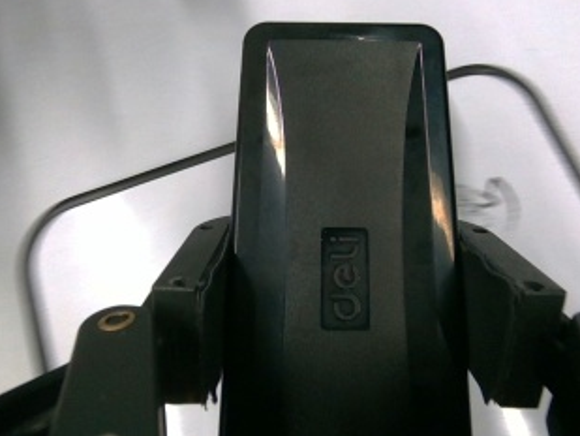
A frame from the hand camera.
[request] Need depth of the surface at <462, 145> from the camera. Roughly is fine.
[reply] 0.12 meters
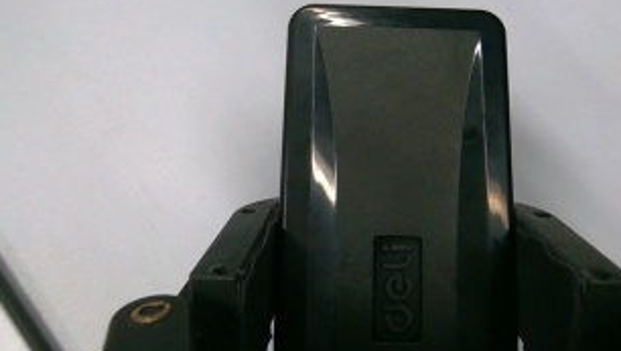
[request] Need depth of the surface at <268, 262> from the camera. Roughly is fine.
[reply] 0.08 meters
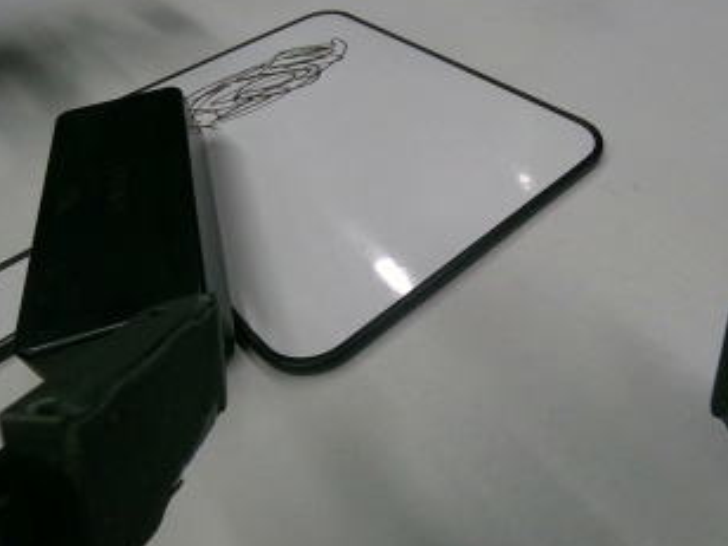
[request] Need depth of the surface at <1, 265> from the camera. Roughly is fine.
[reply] 0.21 meters
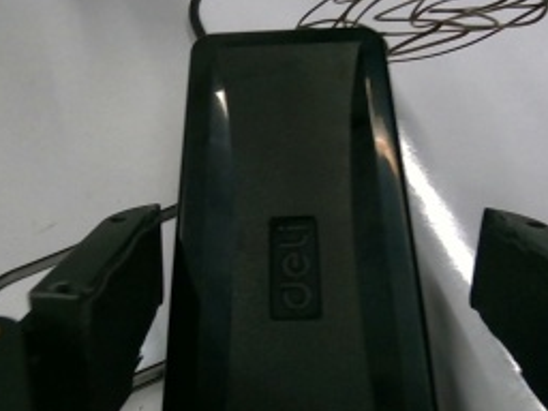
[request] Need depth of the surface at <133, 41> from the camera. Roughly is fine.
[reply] 0.16 meters
